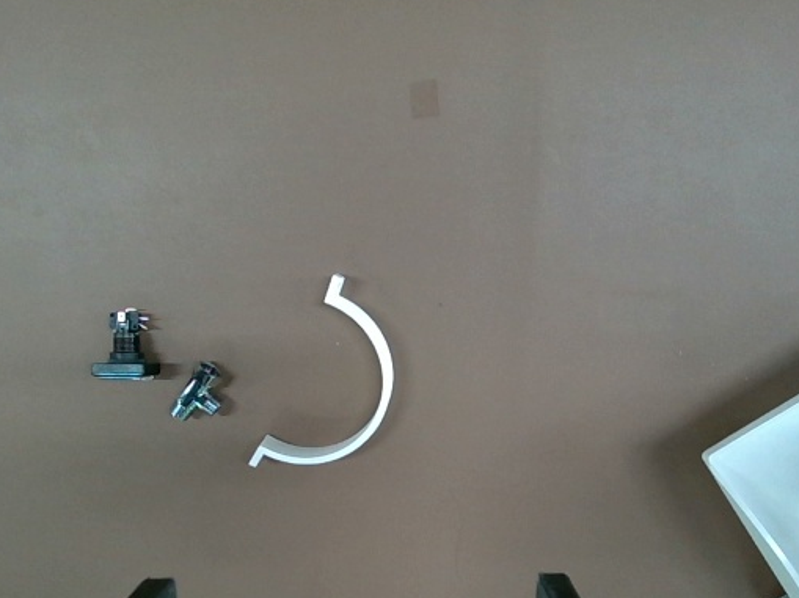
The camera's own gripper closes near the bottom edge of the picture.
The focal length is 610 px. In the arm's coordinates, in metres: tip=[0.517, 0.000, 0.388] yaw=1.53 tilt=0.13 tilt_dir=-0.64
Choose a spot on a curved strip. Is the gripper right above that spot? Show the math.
Curved strip: pixel (273, 448)
Where the gripper would land: (420, 341)
Gap right in the image ≈ -0.139 m
Gap up in the image ≈ -0.098 m
Image right, in the arm's axes = (cos(yaw), sin(yaw)) = (cos(1.53), sin(1.53)) = (0.041, 0.999)
Image up, in the arm's axes = (-sin(yaw), cos(yaw)) = (-0.999, 0.041)
Move = gap right · image right + gap up · image up = -0.139 · (0.041, 0.999) + (-0.098) · (-0.999, 0.041) = (0.092, -0.143) m
Goal = tip + move = (0.517, 0.000) + (0.092, -0.143) = (0.609, -0.143) m
Length of the move = √(0.092² + (-0.143)²) = 0.170 m
Lined up (within 0.02 m)? 0.170 ≥ 0.02, so no
